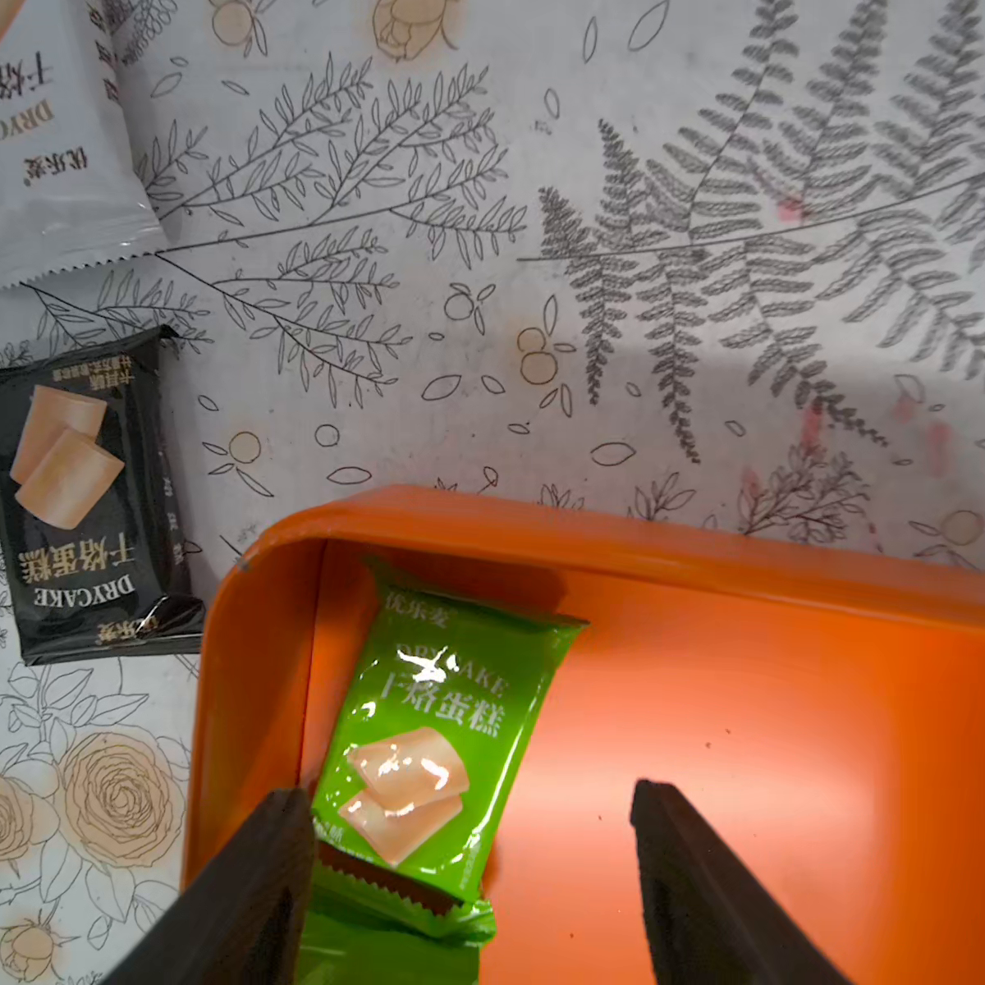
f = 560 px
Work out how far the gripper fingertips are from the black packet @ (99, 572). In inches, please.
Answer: About 4.1 in
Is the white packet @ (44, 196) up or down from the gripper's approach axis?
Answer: Up
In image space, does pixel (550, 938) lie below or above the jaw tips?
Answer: Below
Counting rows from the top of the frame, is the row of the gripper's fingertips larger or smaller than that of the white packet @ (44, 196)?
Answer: Larger
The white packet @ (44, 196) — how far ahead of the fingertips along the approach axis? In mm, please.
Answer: About 85 mm
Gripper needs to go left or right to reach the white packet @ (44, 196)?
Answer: Left
